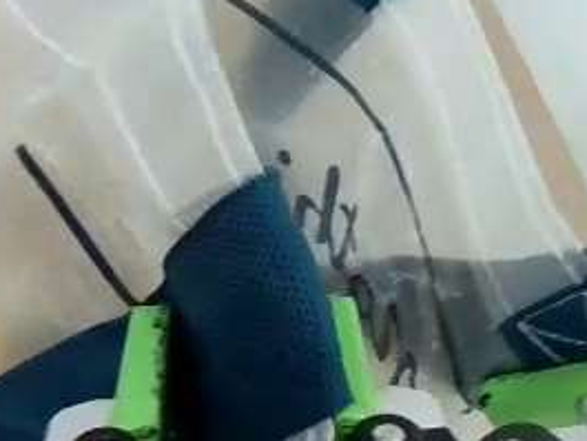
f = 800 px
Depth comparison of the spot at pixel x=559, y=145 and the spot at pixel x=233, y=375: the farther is the spot at pixel x=559, y=145.
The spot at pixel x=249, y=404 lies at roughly 13 centimeters from the camera.
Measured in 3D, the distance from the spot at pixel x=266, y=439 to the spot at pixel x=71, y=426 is 3 centimeters.
